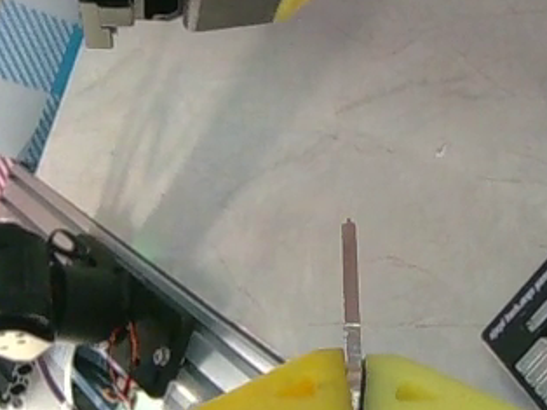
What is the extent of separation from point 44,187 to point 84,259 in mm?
154

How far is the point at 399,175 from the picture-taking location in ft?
1.384

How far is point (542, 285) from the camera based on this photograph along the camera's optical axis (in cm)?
32.5

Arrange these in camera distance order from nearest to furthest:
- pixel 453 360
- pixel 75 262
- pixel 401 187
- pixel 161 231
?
1. pixel 453 360
2. pixel 401 187
3. pixel 161 231
4. pixel 75 262

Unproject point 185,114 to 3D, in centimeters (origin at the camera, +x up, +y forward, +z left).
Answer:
(8.0, 60.3, 7.6)

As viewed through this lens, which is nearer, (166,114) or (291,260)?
(291,260)

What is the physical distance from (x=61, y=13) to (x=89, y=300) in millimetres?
405

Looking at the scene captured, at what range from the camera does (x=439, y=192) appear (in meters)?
0.398

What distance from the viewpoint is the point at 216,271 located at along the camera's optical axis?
0.535 metres

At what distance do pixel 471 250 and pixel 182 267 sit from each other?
26.4 centimetres

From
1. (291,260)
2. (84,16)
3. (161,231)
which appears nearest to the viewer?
(84,16)

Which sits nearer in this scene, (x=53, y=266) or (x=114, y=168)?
(x=53, y=266)

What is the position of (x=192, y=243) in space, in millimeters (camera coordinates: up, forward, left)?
(-29, 563, 63)

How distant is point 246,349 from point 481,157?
0.218 meters

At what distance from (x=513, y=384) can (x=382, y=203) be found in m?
0.134

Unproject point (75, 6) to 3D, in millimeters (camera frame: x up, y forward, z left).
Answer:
(237, 822, 235)

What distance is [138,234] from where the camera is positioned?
62.1 cm

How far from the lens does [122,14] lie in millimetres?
237

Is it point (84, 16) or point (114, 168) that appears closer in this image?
point (84, 16)

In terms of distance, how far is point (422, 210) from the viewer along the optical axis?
40.5cm

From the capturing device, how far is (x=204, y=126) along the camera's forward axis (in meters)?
0.578

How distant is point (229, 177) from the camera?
0.544 metres

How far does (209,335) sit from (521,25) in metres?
0.313
